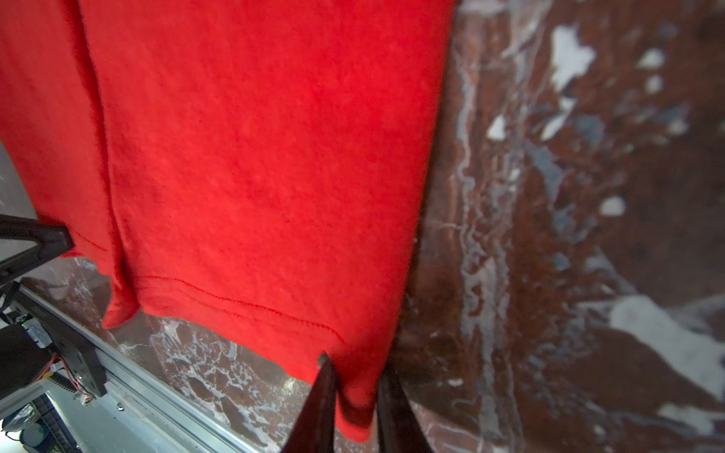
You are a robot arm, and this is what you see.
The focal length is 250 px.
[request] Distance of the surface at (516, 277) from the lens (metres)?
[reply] 0.06 metres or so.
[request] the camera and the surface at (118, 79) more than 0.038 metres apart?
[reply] Yes
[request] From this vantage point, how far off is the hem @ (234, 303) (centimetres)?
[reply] It's roughly 11 centimetres from the lens.
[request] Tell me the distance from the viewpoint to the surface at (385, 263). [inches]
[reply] Approximately 3 inches.
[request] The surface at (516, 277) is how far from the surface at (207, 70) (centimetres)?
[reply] Roughly 10 centimetres.
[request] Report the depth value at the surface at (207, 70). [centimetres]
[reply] The camera is 8 centimetres from the surface at (207, 70).
